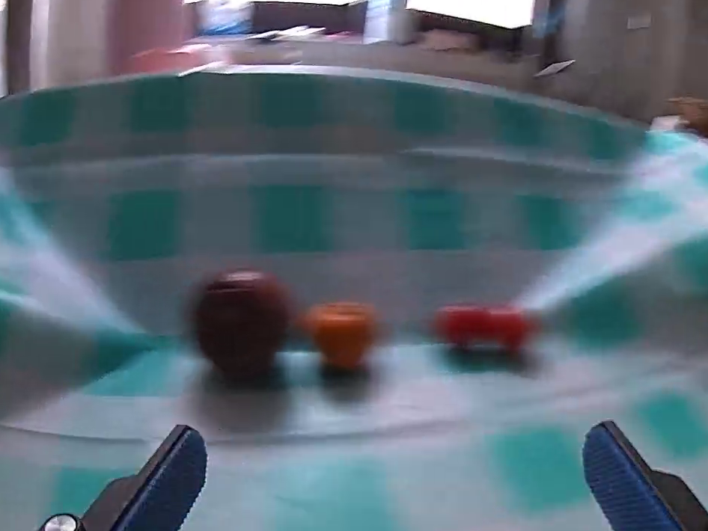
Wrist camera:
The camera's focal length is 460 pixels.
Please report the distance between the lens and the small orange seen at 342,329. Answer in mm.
273 mm
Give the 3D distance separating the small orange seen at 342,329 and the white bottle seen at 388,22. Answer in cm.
88.9 cm
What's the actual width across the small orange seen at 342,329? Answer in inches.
1.6 in
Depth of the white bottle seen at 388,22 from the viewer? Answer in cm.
89.3 cm
